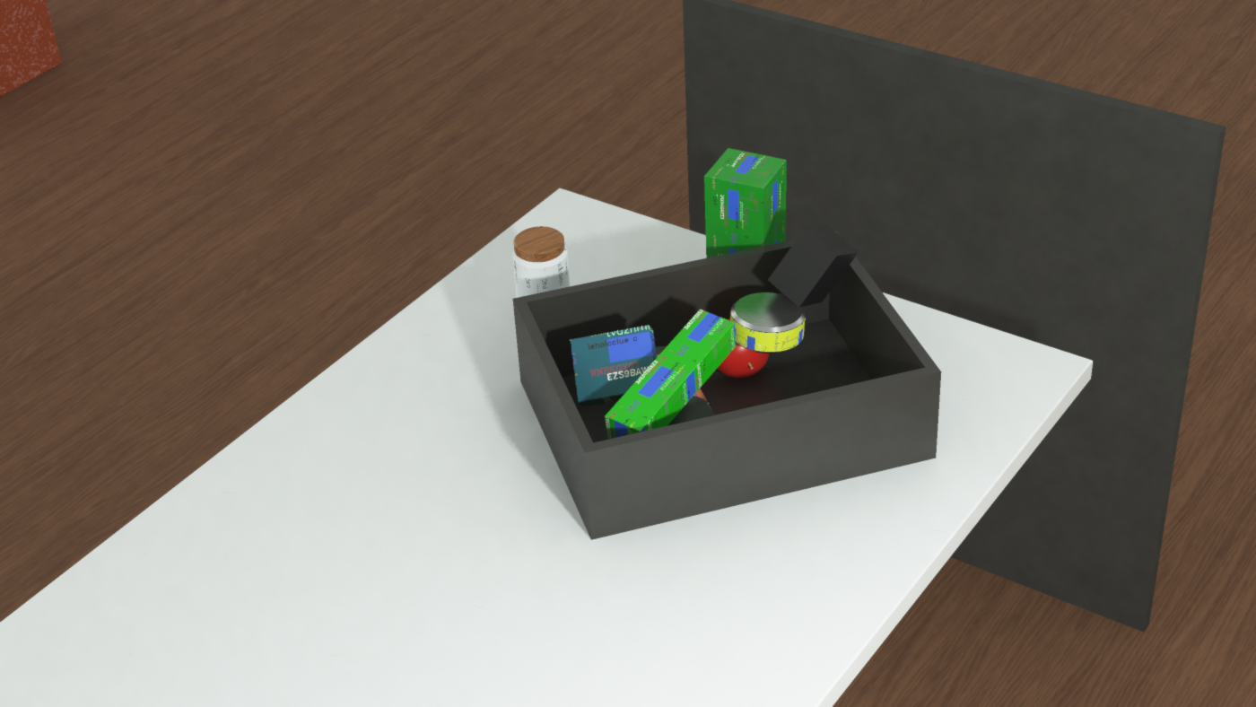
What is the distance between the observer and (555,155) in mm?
4172

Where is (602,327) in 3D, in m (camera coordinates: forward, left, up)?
(2.309, 0.030, 0.030)

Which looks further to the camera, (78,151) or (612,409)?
(78,151)

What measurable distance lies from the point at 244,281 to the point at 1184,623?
1892 mm

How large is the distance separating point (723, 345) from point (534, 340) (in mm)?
211

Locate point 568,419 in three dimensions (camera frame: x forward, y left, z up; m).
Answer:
(2.080, 0.063, -0.070)

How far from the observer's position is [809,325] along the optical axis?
239.5cm

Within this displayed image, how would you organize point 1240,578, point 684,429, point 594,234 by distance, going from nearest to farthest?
1. point 684,429
2. point 594,234
3. point 1240,578

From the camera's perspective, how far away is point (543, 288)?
7.775 ft

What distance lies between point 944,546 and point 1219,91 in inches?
99.19

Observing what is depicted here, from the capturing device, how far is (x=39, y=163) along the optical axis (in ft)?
13.917

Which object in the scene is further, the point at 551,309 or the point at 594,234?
the point at 594,234

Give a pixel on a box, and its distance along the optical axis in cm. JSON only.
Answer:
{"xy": [673, 376], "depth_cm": 213.4}

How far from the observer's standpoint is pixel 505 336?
2409 millimetres

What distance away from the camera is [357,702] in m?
1.923

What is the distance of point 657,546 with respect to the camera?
208.7 cm

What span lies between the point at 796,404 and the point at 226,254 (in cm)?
209.6

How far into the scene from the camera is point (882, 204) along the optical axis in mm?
2815
